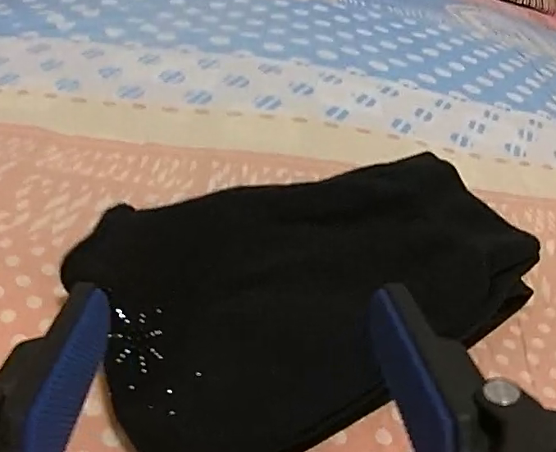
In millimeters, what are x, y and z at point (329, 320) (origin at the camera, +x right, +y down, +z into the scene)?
(25, 46, 248)

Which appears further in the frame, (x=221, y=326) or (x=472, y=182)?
(x=472, y=182)

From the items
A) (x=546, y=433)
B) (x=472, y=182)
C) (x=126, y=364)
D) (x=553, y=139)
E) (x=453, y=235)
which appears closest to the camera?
(x=546, y=433)

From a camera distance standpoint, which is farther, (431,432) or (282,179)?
(282,179)

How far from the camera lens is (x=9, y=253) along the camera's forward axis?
0.938ft

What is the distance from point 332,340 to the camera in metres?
0.239

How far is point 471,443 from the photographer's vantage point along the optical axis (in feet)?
0.234

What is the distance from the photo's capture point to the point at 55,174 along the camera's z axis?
360 millimetres

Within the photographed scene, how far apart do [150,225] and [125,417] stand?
114 mm

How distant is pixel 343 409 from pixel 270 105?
1.170 ft

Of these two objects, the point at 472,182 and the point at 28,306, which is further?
the point at 472,182

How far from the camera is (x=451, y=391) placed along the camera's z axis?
0.265ft

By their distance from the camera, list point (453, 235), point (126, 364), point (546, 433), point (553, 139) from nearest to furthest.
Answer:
point (546, 433) → point (126, 364) → point (453, 235) → point (553, 139)

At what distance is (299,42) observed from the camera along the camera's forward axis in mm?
680

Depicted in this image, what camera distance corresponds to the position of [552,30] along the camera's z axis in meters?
1.246

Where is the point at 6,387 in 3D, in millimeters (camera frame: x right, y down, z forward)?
(-45, 28, 75)

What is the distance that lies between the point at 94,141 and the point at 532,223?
38.4 cm

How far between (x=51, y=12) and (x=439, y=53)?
61.1cm

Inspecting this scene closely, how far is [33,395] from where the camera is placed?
2.92 inches

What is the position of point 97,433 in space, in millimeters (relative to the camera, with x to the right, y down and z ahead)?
(-79, 96, 210)

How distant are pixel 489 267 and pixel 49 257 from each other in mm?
272

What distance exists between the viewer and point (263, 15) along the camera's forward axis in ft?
2.510

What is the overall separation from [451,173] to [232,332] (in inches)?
9.04
